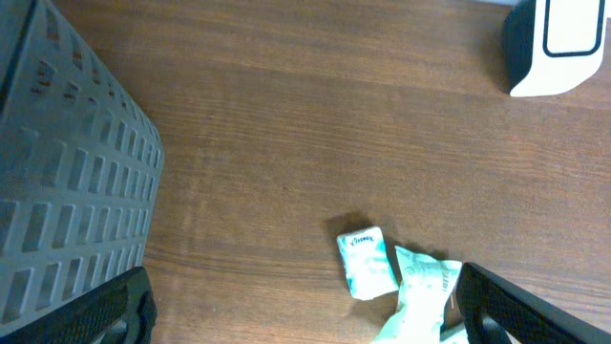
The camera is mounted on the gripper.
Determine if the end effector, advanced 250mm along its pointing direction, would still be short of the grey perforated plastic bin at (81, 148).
nope

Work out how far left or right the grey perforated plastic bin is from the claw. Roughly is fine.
left 156mm

